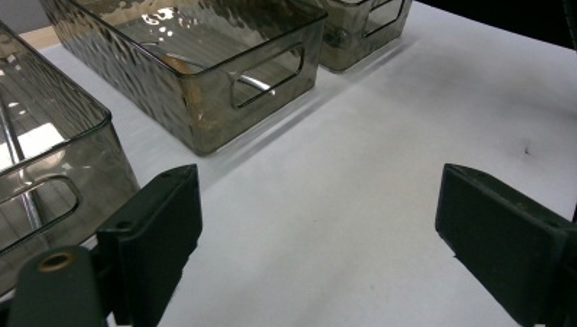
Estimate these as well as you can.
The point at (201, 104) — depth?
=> Approximately 21.9 centimetres
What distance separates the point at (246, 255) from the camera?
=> Approximately 20.2 centimetres
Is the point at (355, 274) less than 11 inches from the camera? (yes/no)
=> Yes
